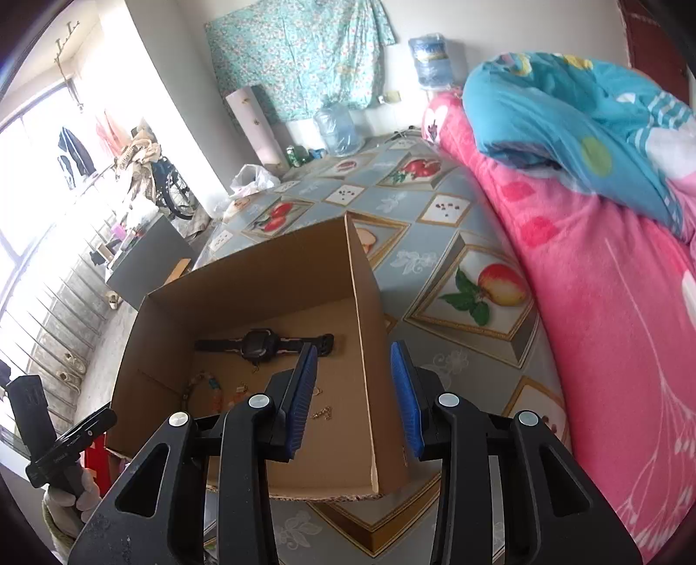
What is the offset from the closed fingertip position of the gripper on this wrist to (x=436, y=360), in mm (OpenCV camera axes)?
(80, 37, 119)

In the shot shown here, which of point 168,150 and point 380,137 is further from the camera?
point 380,137

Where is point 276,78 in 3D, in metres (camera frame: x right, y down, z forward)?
(-0.615, -1.615, 1.547)

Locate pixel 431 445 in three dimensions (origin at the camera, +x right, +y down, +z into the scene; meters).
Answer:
(0.022, 0.046, 0.064)

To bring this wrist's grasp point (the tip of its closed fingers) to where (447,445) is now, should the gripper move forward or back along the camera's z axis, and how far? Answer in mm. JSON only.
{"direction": "back", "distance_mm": 64}

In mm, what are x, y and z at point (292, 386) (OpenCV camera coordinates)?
(-22, 35, 86)

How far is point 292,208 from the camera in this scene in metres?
0.545

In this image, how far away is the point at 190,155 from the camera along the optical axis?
1.536m

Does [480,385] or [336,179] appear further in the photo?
[336,179]

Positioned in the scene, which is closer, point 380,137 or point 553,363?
point 553,363

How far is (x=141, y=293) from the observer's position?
1270mm

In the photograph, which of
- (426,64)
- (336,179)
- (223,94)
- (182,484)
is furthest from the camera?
(223,94)

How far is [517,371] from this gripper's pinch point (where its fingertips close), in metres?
0.173

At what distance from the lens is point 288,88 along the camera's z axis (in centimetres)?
162.6

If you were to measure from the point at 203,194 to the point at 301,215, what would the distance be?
1840mm

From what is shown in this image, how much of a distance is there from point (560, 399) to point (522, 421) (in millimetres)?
189

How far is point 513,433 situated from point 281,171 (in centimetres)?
235.0

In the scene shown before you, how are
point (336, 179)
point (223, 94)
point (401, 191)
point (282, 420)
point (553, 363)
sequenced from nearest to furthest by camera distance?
point (282, 420) → point (553, 363) → point (401, 191) → point (336, 179) → point (223, 94)

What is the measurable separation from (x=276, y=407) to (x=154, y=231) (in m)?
1.810

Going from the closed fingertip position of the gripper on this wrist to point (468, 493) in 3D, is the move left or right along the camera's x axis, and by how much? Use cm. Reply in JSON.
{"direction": "right", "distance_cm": 2.4}

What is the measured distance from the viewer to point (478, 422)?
0.065 meters

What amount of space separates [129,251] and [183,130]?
92.0 cm

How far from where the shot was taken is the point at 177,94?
1.192 m

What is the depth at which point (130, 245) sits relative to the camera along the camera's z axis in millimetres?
1254

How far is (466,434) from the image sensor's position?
0.200 feet

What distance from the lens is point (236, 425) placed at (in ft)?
0.209

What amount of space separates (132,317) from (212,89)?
197.2 cm
